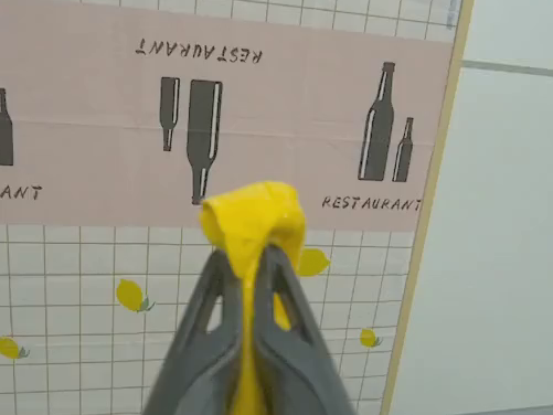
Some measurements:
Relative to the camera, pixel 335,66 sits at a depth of 31.2 inches.
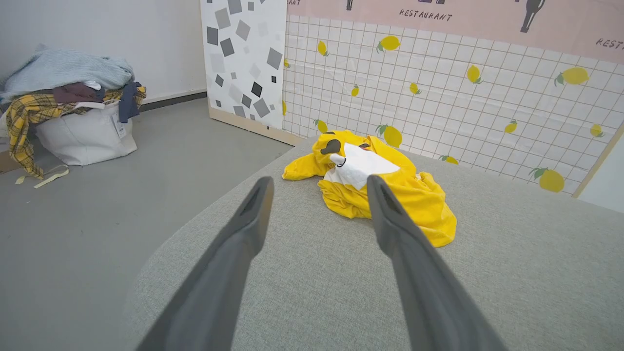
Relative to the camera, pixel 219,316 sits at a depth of 2.3 inches.
